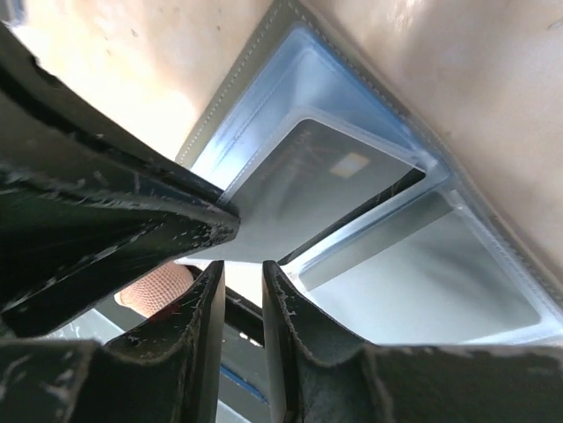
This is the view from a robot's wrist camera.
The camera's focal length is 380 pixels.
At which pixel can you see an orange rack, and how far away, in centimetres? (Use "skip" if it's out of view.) skip
